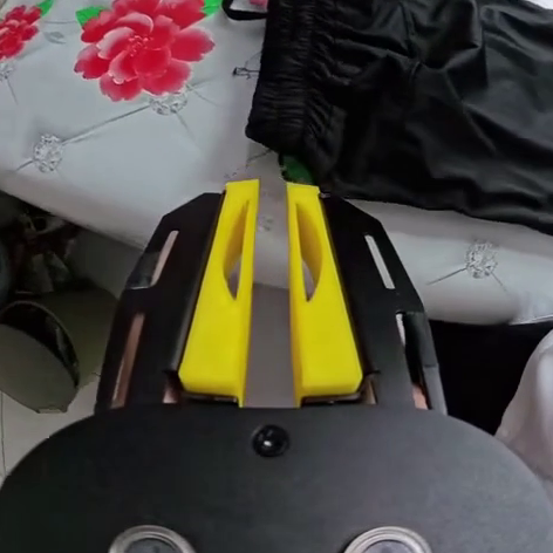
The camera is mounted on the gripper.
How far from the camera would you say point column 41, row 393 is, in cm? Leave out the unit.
74.3

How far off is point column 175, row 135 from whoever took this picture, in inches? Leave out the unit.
10.0

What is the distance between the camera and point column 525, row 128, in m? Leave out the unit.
0.247

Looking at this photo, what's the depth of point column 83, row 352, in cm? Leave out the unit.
80.4

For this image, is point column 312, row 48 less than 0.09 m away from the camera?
no

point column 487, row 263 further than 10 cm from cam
yes

